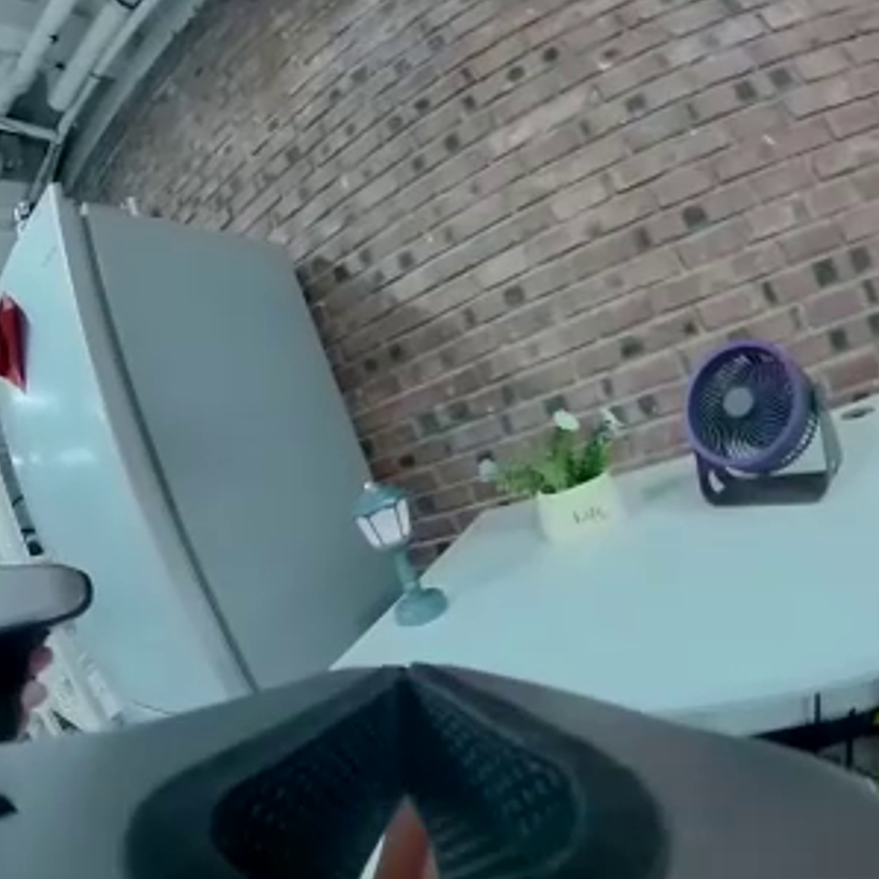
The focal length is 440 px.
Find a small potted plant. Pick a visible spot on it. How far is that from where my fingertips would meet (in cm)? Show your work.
Where the fingertips would meet: at (382, 656), depth: about 10.7 cm
Small potted plant: at (571, 486), depth: about 61.6 cm
Forward = object depth - fingertip depth = 61.6 - 10.7 = 50.9 cm
Right of the fingertips: about 24.1 cm
Down from the fingertips: about 0.2 cm
Total distance = sqrt(forward^2 + right^2 + down^2) = sqrt(50.9^2 + 24.1^2 + 0.2^2) = 56.3 cm
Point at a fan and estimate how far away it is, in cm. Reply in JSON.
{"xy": [754, 407], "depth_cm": 42.3}
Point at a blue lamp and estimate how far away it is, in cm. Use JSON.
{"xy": [383, 512], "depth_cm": 53.2}
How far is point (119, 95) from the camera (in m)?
1.246
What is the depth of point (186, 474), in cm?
59.4
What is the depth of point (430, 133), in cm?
81.6
